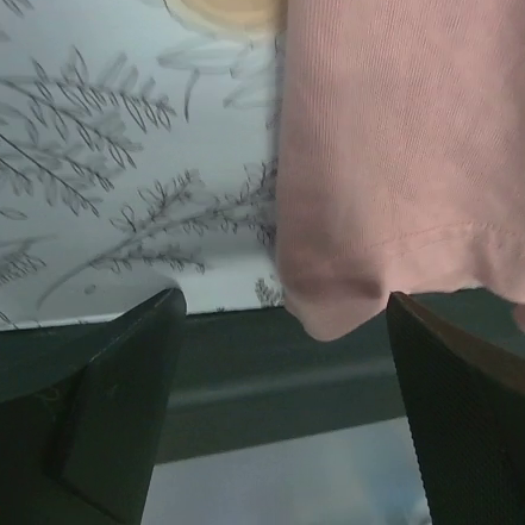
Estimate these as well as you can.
### how far do the fingers have to go forward to get to the pink cloth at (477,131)
Answer in cm.
Still 3.0cm.

### Need to know: does aligning with the pink cloth require a leftward move of the jaws? Yes or no?
no

